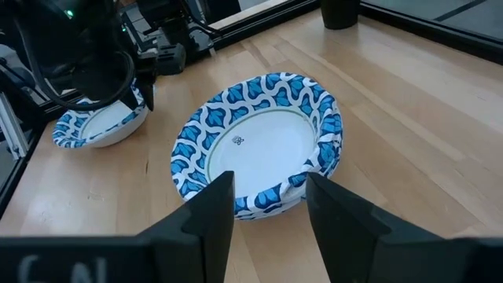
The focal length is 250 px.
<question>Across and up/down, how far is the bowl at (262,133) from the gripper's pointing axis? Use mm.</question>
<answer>right 6 millimetres; down 48 millimetres</answer>
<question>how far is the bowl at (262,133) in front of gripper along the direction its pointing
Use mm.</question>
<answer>211 millimetres</answer>
